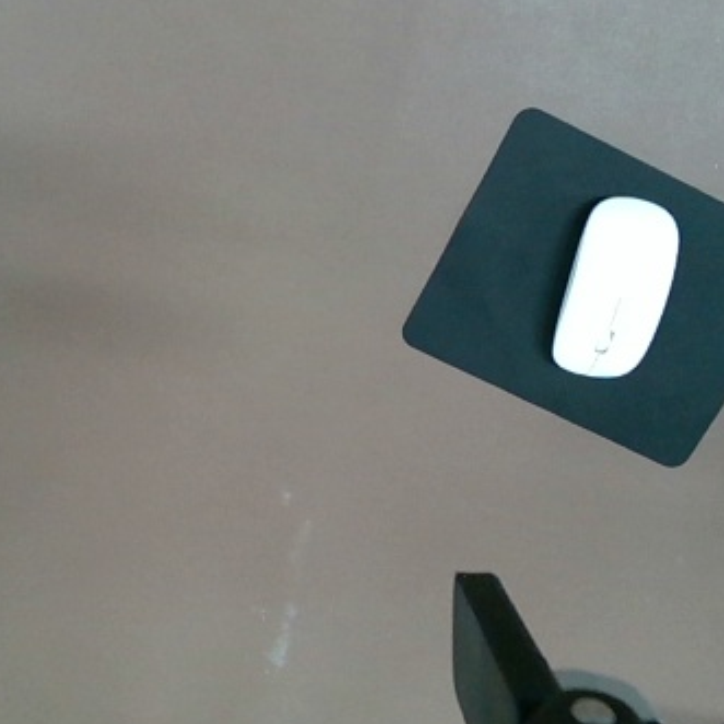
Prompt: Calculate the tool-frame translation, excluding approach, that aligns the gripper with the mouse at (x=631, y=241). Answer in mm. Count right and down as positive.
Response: [225, -51]

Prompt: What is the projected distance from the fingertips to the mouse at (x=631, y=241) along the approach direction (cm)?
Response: 33.4

